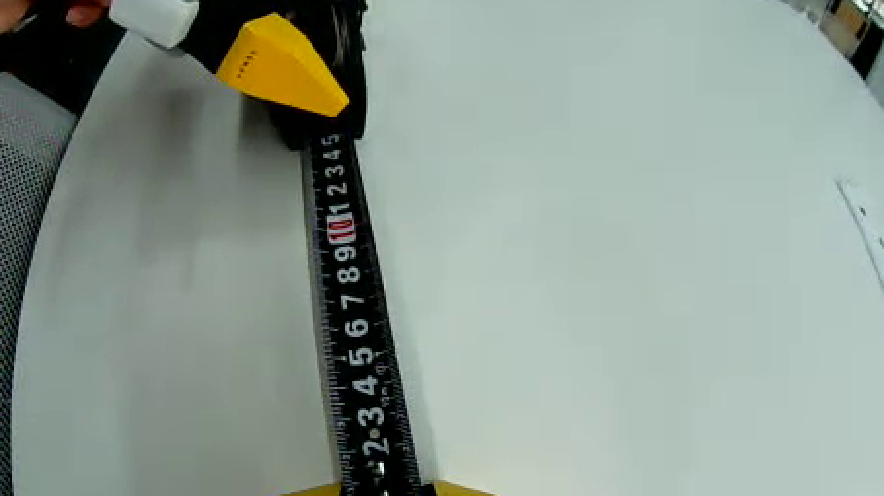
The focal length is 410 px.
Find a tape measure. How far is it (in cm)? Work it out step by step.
Pixel: (365, 393)
Edges: (320, 332), (389, 322)
Apparent size = sqrt((389 - 320)**2 + (332 - 322)**2) = 70 px
Real size ~ 2.2 cm
Depth = focal length * real size / apparent size = 410 * 2.2 / 70 = 12.9 cm
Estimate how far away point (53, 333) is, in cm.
16.0
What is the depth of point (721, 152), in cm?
17.6
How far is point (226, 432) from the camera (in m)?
0.140
